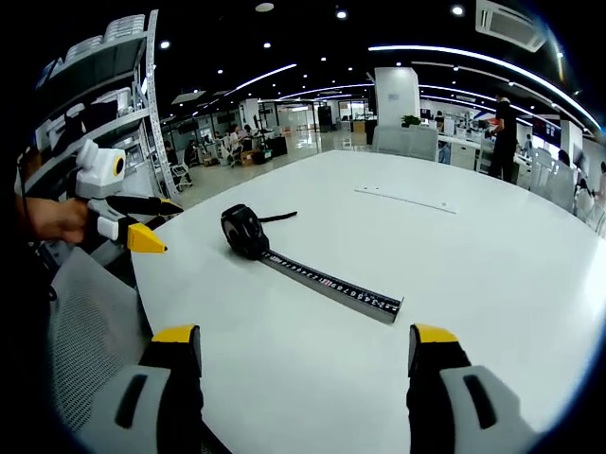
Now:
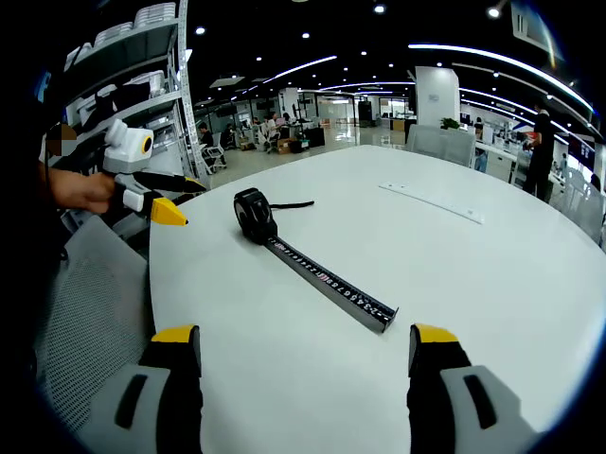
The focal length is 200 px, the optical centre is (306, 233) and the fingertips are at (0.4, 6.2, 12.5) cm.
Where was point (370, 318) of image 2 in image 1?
[379, 311]
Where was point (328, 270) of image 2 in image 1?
[329, 275]
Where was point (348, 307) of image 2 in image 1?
[356, 306]
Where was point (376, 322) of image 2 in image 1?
[385, 314]
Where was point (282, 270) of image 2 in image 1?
[281, 282]
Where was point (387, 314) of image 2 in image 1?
[394, 305]
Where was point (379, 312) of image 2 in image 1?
[386, 305]
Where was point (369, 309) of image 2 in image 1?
[377, 304]
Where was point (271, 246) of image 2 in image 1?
[266, 260]
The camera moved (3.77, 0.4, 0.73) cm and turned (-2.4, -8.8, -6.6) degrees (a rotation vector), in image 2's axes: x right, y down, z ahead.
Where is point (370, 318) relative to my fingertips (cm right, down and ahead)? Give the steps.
Same point in image 1: (379, 311)
Lens distortion: small
Without the rotation = (379, 311) rotated by (2.4, 8.8, 6.6) degrees = (405, 316)
Shift in x = 405 - 370 = 35 px
Pixels from centre = 405 - 306 = 99 px
Depth = (focal length * move right - pixels from centre * move ahead) / shift = (200 * 3.77 - 99 * 0.73) / 35 = (754 - 72.27) / 35 = 681.73 / 35 = 19.5 cm
Right of the camera ~ 6.9 cm
Down from the camera ~ 9.2 cm
From the fingertips = (right, down, depth) - fingertips = (6.9, 9.2, 19.5) - (0.4, 6.2, 12.5) = (6.5, 3.0, 7.0) cm
Between the fingers? no
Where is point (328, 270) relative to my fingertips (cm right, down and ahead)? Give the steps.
Same point in image 1: (329, 275)
Lens distortion: small
Without the rotation = (329, 275) rotated by (2.4, 8.8, 6.6) degrees = (356, 272)
Shift in x = 356 - 328 = 28 px
Pixels from centre = 356 - 306 = 50 px
Depth = (focal length * move right - pixels from centre * move ahead) / shift = (200 * 3.77 - 50 * 0.73) / 28 = (754 - 36.5) / 28 = 717.5 / 28 = 25.6 cm
Right of the camera = (x - centre x) * depth / focal length = (328 - 306) * 25.6 / 200 = 2.8 cm
Down from the camera = (y - centre y) * depth / focal length = (270 - 233) * 25.6 / 200 = 4.7 cm
From the fingertips = (right, down, depth) - fingertips = (2.8, 4.7, 25.6) - (0.4, 6.2, 12.5) = (2.4, -1.5, 13.1) cm
Between the fingers? no
